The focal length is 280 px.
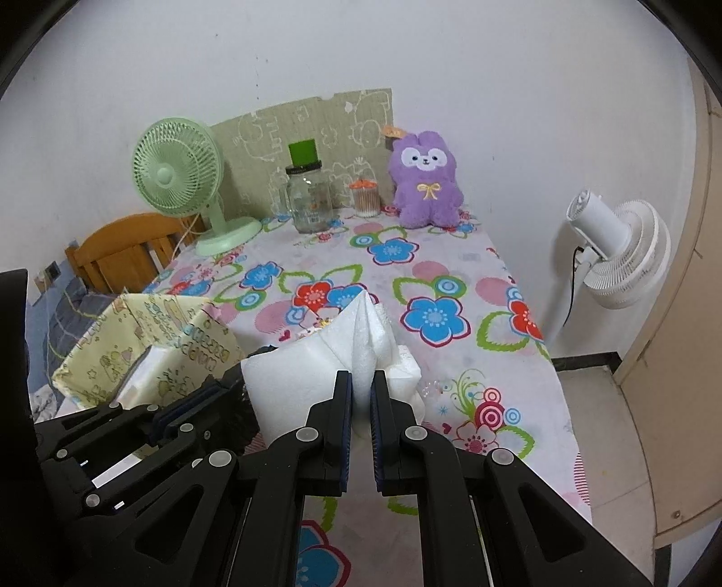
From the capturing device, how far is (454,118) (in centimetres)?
48.0

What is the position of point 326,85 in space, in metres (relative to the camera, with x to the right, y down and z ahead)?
(-0.071, -0.491, 0.459)

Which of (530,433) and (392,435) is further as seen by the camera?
(530,433)

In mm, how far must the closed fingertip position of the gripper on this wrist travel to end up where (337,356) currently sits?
19

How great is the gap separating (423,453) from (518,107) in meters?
0.702

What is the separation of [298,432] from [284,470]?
0.017 meters

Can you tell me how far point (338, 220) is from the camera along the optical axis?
581 millimetres

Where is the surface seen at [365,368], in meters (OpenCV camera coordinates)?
(0.003, 0.025, 0.118)

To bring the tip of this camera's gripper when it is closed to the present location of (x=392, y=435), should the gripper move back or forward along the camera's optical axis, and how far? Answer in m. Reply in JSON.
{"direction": "back", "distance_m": 0.051}

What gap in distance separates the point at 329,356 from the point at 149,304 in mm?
260

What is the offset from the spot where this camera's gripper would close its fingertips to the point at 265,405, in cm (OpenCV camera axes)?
(-4.9, 1.3, 0.3)

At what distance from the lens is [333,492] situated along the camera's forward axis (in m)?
0.066

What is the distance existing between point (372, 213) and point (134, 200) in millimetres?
789

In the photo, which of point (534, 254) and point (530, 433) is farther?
point (534, 254)

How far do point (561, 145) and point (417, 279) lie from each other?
0.553m

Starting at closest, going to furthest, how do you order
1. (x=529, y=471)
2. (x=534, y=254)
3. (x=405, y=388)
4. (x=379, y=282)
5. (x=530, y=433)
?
(x=529, y=471)
(x=405, y=388)
(x=530, y=433)
(x=379, y=282)
(x=534, y=254)

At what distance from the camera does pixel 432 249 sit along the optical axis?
1.442 ft

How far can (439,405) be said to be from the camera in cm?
23.0

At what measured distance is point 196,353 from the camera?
0.675ft

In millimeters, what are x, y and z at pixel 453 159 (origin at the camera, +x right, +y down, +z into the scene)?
(192, -305, 484)

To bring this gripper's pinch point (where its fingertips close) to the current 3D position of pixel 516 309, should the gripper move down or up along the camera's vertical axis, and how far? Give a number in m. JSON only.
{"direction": "up", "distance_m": 0.036}

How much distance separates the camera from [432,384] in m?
0.248

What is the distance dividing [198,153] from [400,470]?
21.48 inches

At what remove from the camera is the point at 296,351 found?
0.463ft

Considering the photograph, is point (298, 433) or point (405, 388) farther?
point (405, 388)

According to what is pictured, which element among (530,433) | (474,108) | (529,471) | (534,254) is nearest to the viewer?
(529,471)

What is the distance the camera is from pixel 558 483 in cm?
14.6
